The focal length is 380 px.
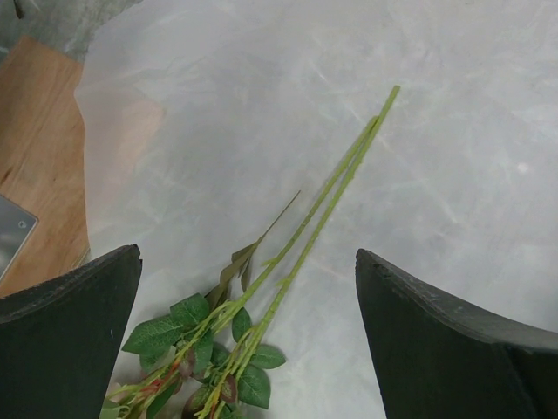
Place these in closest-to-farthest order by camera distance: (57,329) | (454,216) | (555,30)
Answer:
1. (57,329)
2. (454,216)
3. (555,30)

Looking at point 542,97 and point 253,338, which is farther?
point 542,97

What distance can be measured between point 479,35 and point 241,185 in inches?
11.32

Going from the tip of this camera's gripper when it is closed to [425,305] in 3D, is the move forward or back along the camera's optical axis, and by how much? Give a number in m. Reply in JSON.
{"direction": "back", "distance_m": 0.058}

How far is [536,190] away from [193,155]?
0.33m

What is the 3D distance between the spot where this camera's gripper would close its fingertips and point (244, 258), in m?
0.21

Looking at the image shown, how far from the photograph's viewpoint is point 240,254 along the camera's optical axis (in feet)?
1.18

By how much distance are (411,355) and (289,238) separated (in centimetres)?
27.0

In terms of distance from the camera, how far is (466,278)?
34.4 centimetres

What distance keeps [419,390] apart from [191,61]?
405 millimetres

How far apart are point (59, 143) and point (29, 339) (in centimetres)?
38.4

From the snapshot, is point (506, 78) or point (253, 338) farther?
point (506, 78)

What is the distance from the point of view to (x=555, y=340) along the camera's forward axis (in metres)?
0.07

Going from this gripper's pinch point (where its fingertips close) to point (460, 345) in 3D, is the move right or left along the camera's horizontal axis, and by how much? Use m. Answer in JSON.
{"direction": "right", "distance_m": 0.048}

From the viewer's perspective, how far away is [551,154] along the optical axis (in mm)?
360

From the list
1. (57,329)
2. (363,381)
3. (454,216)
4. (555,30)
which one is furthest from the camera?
(555,30)

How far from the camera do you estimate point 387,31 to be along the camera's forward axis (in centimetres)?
40.2

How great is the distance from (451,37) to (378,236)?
222mm

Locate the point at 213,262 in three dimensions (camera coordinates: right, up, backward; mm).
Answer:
(-65, -52, -365)

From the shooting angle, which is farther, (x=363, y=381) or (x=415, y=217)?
(x=415, y=217)

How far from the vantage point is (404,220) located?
359 mm

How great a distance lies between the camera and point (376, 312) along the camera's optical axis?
0.402 feet

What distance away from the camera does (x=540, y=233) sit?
0.35 metres

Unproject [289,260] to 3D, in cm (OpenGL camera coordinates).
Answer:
(1.0, -4.9, -36.0)

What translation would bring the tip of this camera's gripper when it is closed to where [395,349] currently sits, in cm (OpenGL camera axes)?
(4.6, -2.1, 4.2)

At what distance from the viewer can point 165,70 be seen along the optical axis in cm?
41.1

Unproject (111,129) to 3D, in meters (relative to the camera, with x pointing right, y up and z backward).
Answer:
(-0.176, 0.083, -0.385)
